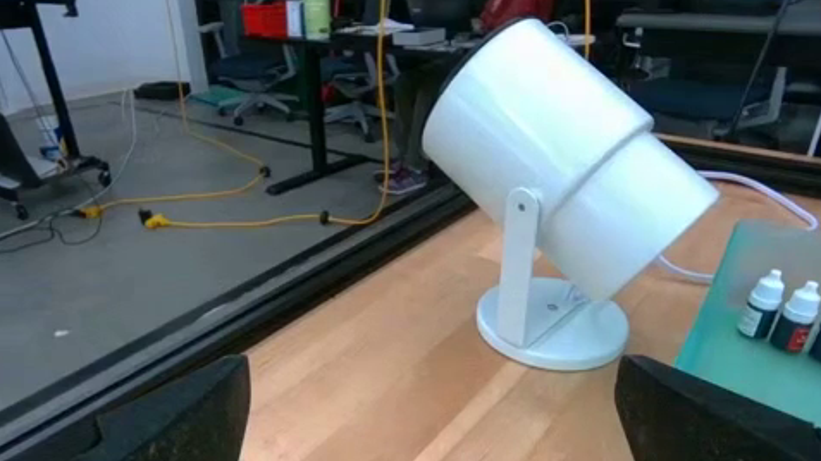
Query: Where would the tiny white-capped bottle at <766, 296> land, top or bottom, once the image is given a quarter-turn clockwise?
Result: Bottom.
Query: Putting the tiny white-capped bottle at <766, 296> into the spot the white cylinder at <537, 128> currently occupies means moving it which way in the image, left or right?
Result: Left.
